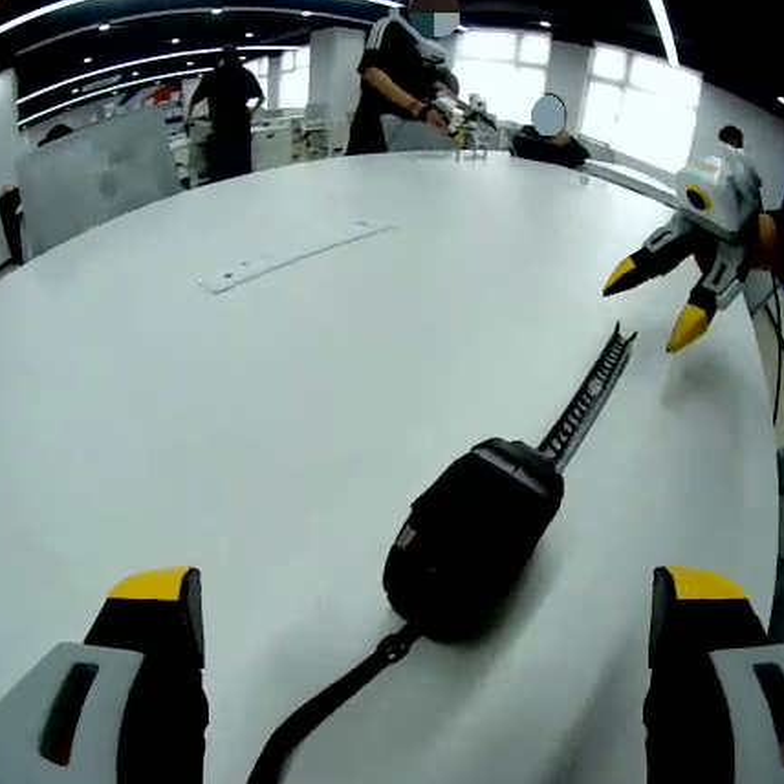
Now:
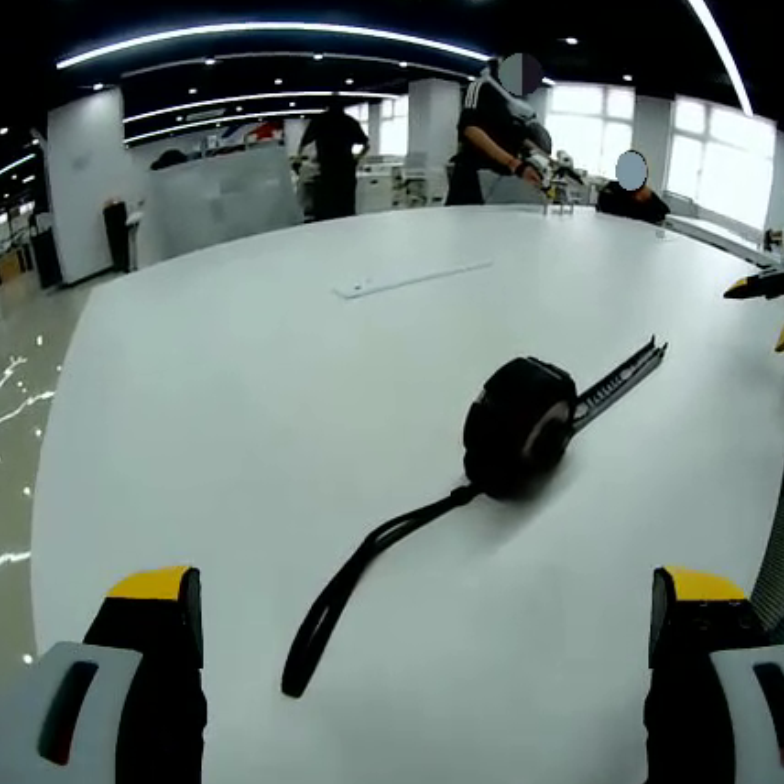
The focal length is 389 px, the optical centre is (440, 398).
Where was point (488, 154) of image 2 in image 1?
[389, 98]
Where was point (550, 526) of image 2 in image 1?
[521, 660]
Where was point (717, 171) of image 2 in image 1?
[636, 117]
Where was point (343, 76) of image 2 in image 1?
[243, 30]
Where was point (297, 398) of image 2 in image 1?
[147, 477]
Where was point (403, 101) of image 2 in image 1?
[305, 52]
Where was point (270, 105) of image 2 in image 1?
[167, 66]
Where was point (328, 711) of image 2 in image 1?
out of view
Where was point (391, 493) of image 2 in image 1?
[290, 644]
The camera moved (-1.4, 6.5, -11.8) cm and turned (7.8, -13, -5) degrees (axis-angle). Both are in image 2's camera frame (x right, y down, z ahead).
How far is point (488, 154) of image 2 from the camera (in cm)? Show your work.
Same point in image 1: (389, 98)
Lens distortion: too large to triangulate
Estimated depth ≈ 129.8 cm
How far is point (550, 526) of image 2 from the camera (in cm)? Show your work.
Same point in image 1: (521, 660)
Lens distortion: too large to triangulate
Estimated depth ≈ 24.3 cm
